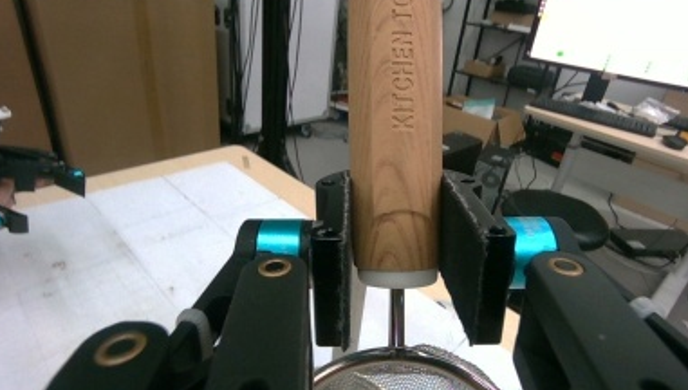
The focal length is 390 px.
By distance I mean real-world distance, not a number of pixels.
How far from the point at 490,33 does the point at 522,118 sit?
79.0cm

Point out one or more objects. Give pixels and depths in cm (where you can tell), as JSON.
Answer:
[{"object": "mesh strainer bowl", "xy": [405, 381]}, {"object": "wooden handle", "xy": [396, 116], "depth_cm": 9.6}]

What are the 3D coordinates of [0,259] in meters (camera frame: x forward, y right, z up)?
(0.520, -0.446, -0.083)

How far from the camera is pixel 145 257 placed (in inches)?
21.56

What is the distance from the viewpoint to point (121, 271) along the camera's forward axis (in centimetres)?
51.8

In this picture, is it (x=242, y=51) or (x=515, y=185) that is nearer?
(x=242, y=51)

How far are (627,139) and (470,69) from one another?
6.571ft

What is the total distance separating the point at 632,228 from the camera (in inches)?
81.64

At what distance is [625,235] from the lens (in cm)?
187.8

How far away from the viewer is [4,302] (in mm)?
458

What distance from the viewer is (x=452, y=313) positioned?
0.491m

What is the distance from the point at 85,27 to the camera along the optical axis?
5.200 ft

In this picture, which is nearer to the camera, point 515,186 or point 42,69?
point 42,69

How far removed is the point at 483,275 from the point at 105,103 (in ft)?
6.632

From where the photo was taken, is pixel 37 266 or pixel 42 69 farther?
pixel 42 69

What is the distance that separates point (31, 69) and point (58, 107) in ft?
0.531

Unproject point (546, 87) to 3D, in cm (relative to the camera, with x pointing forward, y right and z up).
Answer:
(275.7, 145.3, 77.1)

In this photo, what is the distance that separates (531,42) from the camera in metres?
1.587
